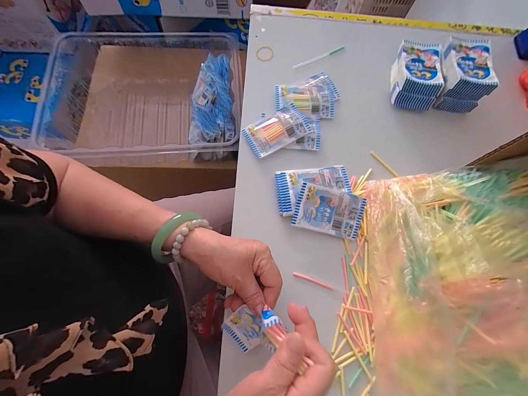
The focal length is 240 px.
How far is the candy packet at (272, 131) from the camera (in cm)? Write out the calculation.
Edges: (249, 144), (305, 116)
Actual span ≈ 10.8 cm
Apparent span = sqrt((305 - 249)^2 + (144 - 116)^2) = 63 px
Distance from the camera = focal length * actual span / apparent span = 240 * 10.8 / 63 = 41.1 cm
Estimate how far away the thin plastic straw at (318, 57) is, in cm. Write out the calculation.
Edges: (293, 68), (344, 46)
Actual span ≈ 11.2 cm
Apparent span = sqrt((344 - 293)^2 + (68 - 46)^2) = 56 px
Distance from the camera = focal length * actual span / apparent span = 240 * 11.2 / 56 = 48.0 cm
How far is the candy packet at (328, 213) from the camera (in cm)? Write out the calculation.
Edges: (296, 202), (361, 219)
Actual span ≈ 10.2 cm
Apparent span = sqrt((361 - 296)^2 + (219 - 202)^2) = 67 px
Distance from the camera = focal length * actual span / apparent span = 240 * 10.2 / 67 = 36.5 cm
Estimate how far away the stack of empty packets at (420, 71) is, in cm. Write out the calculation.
Edges: (416, 42), (416, 111)
Actual span ≈ 12.8 cm
Apparent span = 111 - 42 = 69 px
Distance from the camera = focal length * actual span / apparent span = 240 * 12.8 / 69 = 44.5 cm
